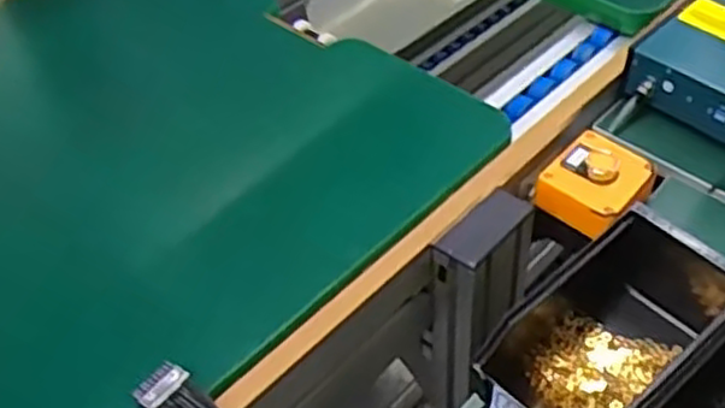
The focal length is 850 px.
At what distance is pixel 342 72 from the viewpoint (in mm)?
811

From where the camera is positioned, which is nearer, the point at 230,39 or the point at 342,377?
the point at 342,377

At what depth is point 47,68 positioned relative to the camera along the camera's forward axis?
905 millimetres

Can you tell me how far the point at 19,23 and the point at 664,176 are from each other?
2.054 feet

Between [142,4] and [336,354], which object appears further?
[142,4]

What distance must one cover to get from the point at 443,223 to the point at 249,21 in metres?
0.341

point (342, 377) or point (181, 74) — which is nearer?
point (342, 377)

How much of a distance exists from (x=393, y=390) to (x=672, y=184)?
41.7cm

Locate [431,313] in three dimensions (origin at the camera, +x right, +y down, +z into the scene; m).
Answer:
(0.056, 0.089, 0.685)

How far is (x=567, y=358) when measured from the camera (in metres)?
0.578

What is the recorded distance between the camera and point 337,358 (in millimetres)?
594

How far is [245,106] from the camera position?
87.7cm

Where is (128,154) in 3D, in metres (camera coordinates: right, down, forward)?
(-0.242, -0.051, 0.928)

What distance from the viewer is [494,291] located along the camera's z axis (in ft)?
2.117

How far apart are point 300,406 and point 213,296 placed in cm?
23.0

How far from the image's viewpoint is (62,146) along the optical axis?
911 mm

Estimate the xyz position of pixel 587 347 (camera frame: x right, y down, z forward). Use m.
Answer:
(0.159, 0.102, 0.585)

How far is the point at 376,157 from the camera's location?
0.853 meters

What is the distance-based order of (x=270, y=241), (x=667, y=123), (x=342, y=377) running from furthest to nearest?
(x=270, y=241)
(x=667, y=123)
(x=342, y=377)

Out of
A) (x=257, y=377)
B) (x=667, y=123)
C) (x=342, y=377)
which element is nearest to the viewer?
(x=257, y=377)

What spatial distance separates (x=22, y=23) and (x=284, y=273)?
0.349 meters

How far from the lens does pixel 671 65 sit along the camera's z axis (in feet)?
2.385

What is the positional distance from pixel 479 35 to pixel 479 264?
2.902 feet
